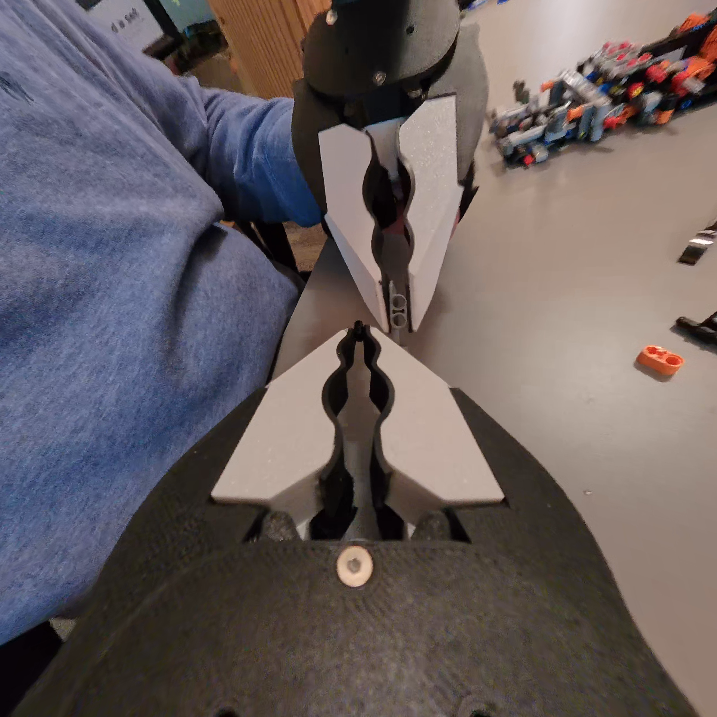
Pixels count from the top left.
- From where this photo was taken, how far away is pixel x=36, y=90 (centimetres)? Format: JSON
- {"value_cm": 15.5}
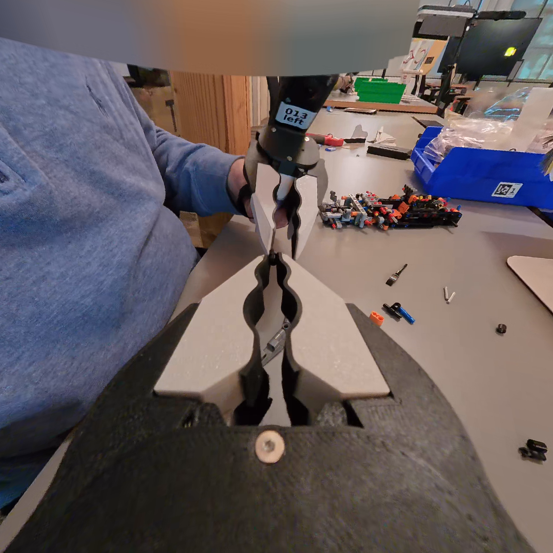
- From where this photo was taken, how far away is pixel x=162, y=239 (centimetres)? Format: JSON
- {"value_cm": 28.1}
